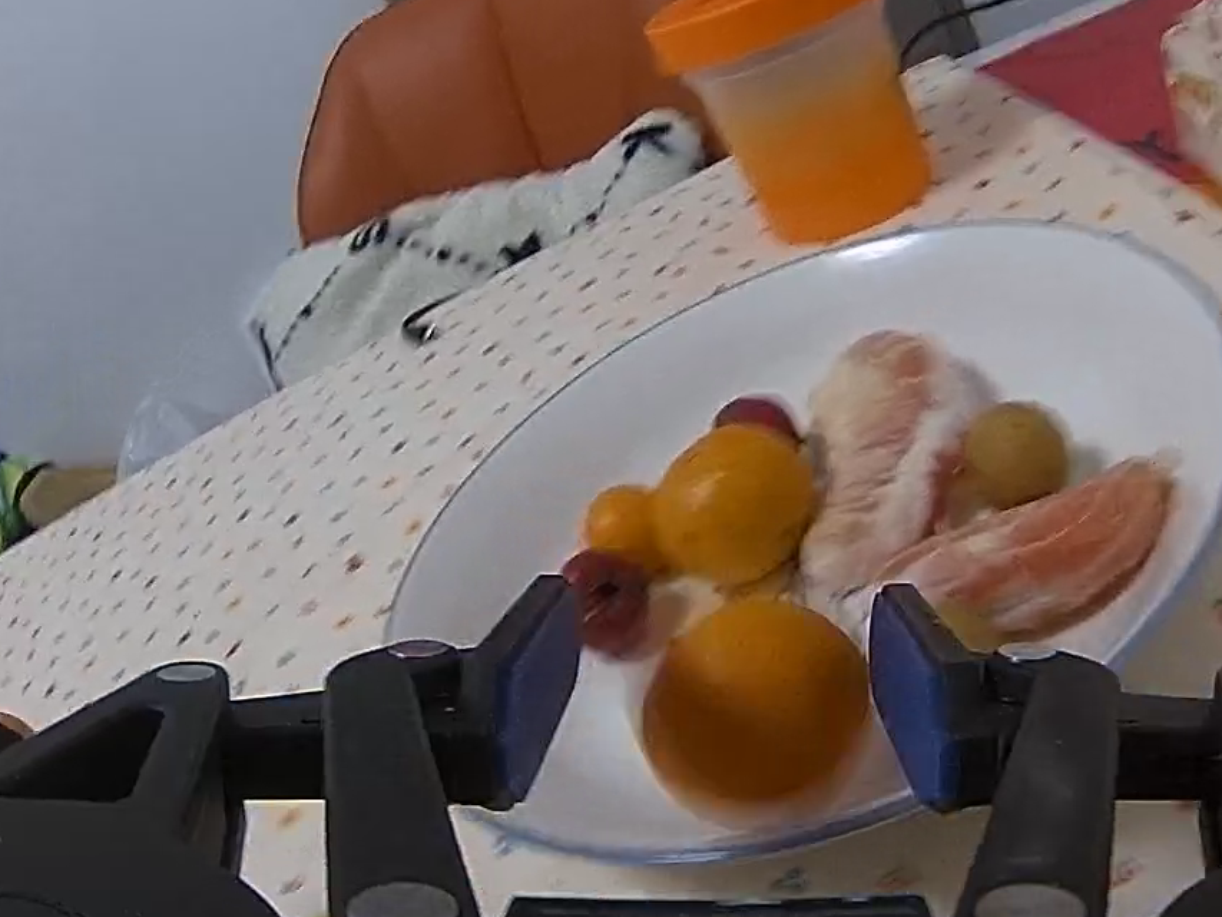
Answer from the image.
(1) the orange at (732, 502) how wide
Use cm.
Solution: Close to 3.5 cm.
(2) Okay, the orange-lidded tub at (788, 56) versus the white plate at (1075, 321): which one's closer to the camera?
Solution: Closer: the white plate
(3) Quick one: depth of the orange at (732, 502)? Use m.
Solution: Looks like 0.244 m.
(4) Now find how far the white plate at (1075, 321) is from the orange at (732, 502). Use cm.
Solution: Roughly 9.6 cm.
